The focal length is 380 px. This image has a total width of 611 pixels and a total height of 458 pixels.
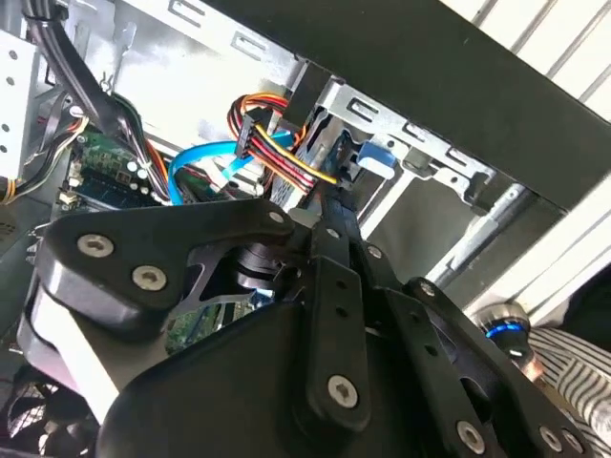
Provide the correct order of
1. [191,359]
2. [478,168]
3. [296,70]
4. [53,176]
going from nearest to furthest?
[191,359] → [296,70] → [478,168] → [53,176]

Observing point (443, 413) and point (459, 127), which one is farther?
point (459, 127)

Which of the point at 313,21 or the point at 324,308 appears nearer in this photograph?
the point at 324,308

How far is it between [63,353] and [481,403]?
0.095m

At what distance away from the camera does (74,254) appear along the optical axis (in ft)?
0.222

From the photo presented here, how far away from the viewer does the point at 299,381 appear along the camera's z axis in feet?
0.214

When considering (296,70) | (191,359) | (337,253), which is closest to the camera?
(191,359)

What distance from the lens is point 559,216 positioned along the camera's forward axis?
0.165 m

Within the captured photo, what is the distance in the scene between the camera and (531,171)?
0.499 ft

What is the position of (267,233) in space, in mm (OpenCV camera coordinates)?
(-10, 2, 105)

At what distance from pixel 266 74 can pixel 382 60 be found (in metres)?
0.041

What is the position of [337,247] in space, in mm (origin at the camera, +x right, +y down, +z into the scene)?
(10, 6, 114)

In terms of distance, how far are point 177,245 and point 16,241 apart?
30.0 cm

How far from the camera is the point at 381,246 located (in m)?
0.298

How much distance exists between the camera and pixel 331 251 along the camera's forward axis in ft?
0.362

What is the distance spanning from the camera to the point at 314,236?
0.376 ft

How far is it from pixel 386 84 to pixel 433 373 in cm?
9.7

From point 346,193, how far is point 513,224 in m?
0.078

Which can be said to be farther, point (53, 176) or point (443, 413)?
point (53, 176)

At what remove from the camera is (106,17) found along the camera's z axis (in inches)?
8.55

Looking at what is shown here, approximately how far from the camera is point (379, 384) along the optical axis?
78 mm

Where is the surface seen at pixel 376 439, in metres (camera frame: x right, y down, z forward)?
(0.013, 0.037, 0.066)

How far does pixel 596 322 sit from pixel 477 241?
2.395ft
